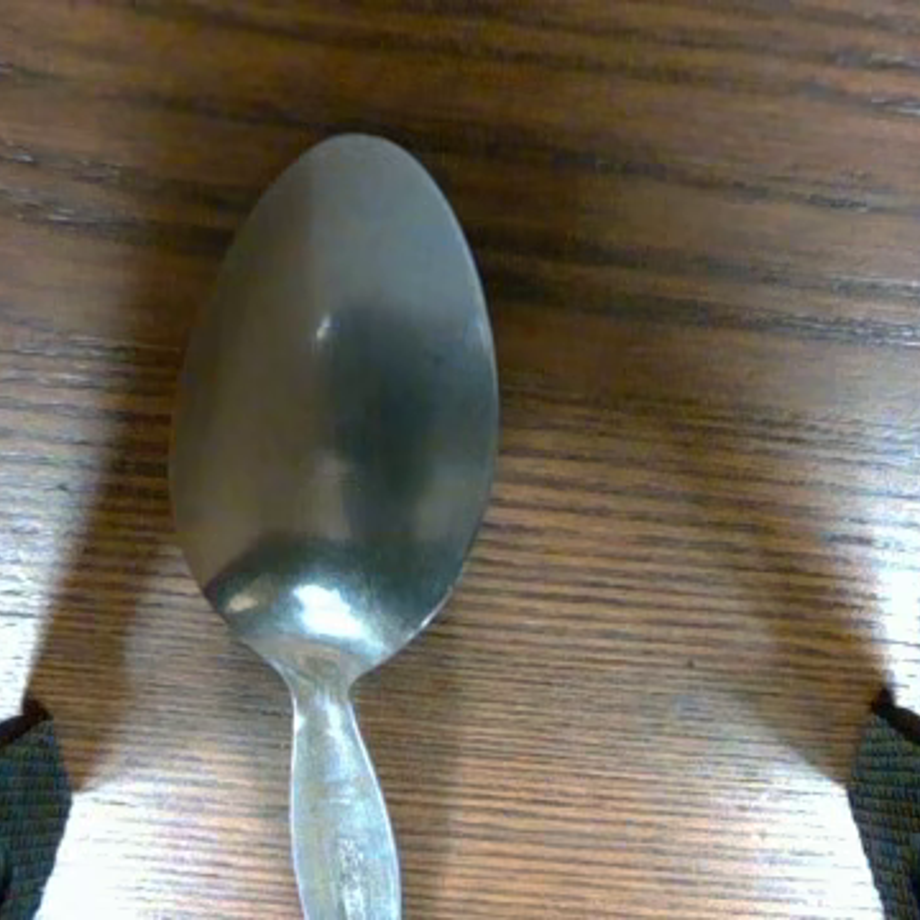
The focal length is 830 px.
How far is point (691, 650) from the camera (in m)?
0.09
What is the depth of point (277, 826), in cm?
10.1
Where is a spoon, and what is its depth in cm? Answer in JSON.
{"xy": [336, 422], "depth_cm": 6.6}
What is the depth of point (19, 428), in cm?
8.0
